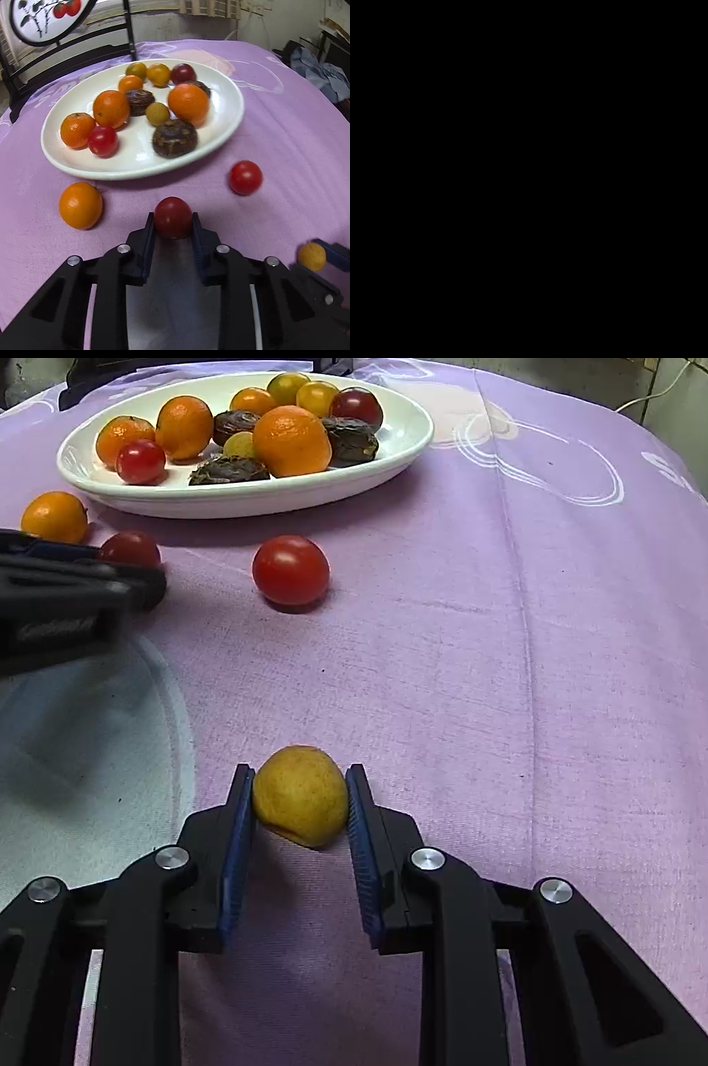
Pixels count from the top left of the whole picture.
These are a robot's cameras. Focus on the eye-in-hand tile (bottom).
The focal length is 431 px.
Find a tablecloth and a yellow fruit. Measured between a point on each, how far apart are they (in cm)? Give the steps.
Tablecloth: at (543, 684), depth ~ 15.0 cm
Yellow fruit: at (301, 804), depth ~ 10.0 cm
Offset in the image plane ~ 9.9 cm
Depth offset = 15.0 - 10.0 = 5.0 cm
Straight-line distance = sqrt(offset in the image plane**2 + depth offset**2) = sqrt(9.9**2 + 5.0**2) = 11.1 cm
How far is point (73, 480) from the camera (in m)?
0.19
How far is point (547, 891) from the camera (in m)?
0.06
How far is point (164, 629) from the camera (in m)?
0.17
